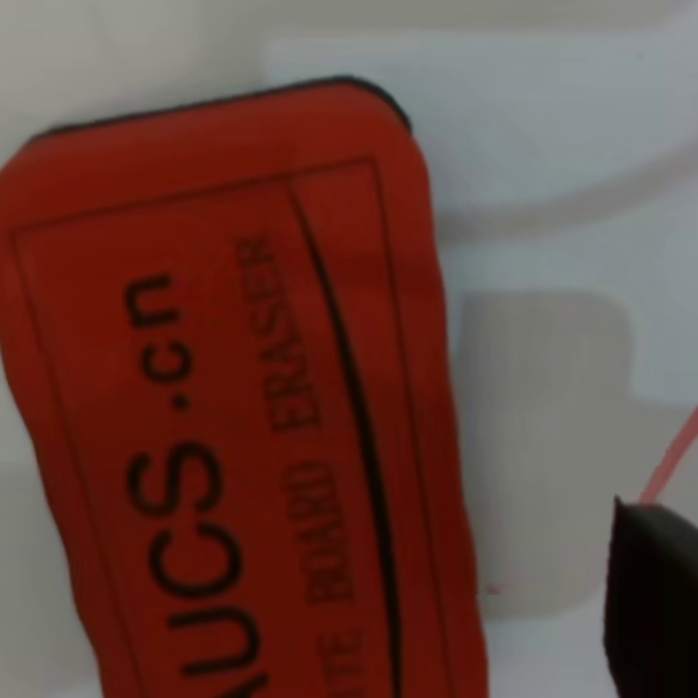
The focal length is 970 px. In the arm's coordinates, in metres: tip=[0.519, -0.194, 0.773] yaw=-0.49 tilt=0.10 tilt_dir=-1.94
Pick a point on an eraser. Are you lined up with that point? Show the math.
Eraser: at (220, 410)
Going straight down, the gripper lands at: (281, 513)
Error right in the picture: about -0.008 m
Error up in the picture: about 0.015 m
Picture right, in the arm's axes = (cos(yaw), sin(yaw)) = (cos(-0.49), sin(-0.49)) = (0.882, -0.471)
Picture up, in the arm's axes = (-sin(yaw), cos(yaw)) = (0.471, 0.882)
Move = error right * picture right + error up * picture up = -0.008 * (0.882, -0.471) + 0.015 * (0.471, 0.882) = (0.000, 0.017) m
Goal = tip + move = (0.519, -0.194) + (0.000, 0.017) = (0.519, -0.177) m
Distance to move = sqrt(0.000^2 + 0.017^2) = 0.017 m
Lined up (within 0.02 m)? 0.017 < 0.02, so yes
